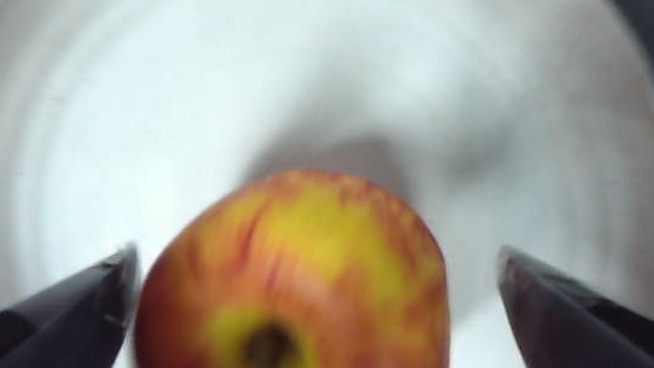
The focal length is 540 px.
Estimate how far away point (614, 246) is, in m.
0.150
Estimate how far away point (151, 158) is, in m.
0.164
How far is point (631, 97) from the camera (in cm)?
14.4
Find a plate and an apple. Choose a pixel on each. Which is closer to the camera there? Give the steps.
Plate: at (289, 13), depth ~ 15.8 cm
Apple: at (301, 316), depth ~ 9.9 cm
Comparison: 9.9 < 15.8
Answer: apple
